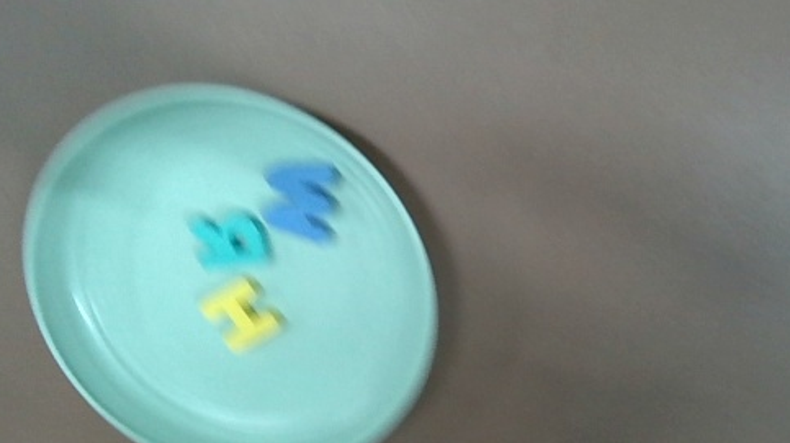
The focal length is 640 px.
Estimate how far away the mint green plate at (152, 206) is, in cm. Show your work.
Actual size ≈ 20.2 cm
Opposite edges: (75, 128), (383, 436)
Size in the image = sqrt((383 - 75)^2 + (436 - 128)^2) = 436 px
Depth = focal length * actual size / size in the image = 640 * 20.2 / 436 = 29.7 cm
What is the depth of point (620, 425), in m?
0.341
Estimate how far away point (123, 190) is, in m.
0.309
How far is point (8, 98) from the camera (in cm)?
30.5
